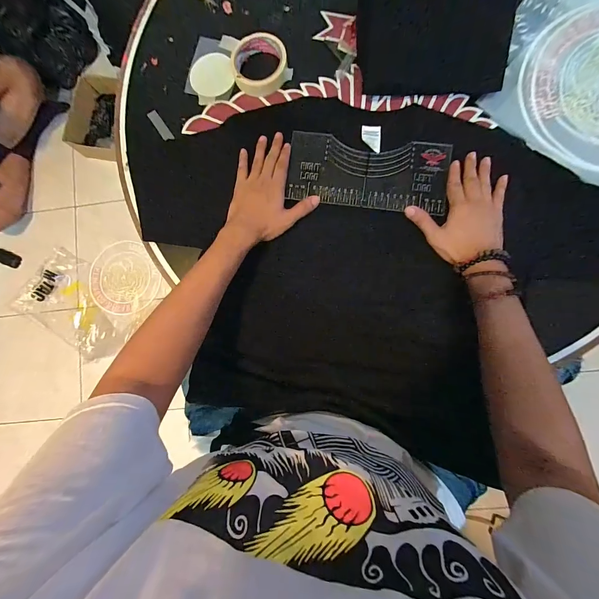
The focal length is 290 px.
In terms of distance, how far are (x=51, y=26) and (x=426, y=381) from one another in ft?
5.803

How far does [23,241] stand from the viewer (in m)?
1.195

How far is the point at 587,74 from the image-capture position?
0.472m

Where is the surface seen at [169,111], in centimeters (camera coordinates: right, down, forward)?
(-23.5, -33.9, 51.4)

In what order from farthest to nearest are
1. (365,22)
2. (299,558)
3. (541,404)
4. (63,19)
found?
1. (63,19)
2. (365,22)
3. (541,404)
4. (299,558)

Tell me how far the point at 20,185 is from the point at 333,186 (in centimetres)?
139.6

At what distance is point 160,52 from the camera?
529 mm

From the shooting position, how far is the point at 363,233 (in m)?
0.480

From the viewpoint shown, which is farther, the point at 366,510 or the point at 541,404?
the point at 541,404

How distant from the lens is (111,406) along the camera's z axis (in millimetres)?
275

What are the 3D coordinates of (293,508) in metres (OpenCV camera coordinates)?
(-0.005, 0.182, 0.248)

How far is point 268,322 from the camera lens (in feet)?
1.567

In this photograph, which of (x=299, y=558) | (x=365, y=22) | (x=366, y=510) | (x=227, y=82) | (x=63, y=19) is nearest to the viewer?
(x=299, y=558)

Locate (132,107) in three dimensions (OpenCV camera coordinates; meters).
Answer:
(-0.303, -0.348, 0.518)

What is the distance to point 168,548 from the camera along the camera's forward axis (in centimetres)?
18.9

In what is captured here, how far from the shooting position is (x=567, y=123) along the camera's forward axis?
0.469 metres

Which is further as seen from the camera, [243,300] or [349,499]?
[243,300]

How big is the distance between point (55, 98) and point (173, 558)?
168.3 centimetres

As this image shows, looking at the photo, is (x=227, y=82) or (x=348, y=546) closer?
(x=348, y=546)

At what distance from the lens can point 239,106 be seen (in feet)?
1.655

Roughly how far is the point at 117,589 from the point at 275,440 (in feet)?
0.655

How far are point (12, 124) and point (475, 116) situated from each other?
5.061ft

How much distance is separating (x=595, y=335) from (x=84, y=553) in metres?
0.641
